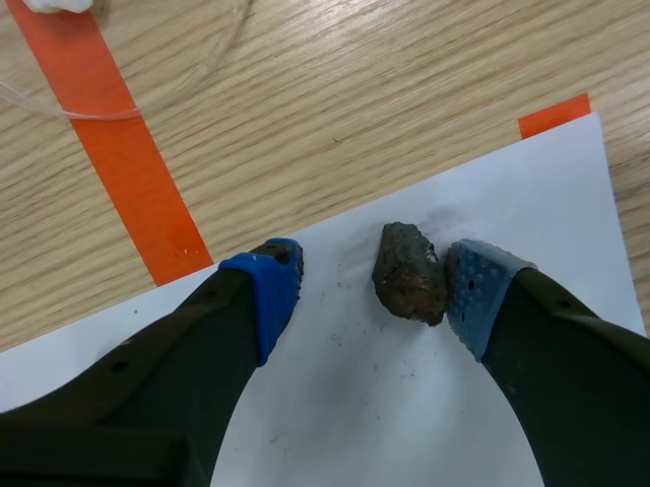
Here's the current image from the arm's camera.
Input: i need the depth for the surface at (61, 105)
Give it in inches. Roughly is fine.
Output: The surface at (61, 105) sits about 4 inches away.
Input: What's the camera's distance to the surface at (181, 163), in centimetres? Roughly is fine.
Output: 12 centimetres, roughly.
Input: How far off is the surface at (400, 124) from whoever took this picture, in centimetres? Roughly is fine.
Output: It's about 11 centimetres away.
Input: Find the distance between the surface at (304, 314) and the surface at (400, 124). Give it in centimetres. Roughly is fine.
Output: About 6 centimetres apart.
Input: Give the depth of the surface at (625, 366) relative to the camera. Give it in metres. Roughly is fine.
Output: It's 0.07 metres away.
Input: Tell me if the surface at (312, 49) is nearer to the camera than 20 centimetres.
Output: Yep
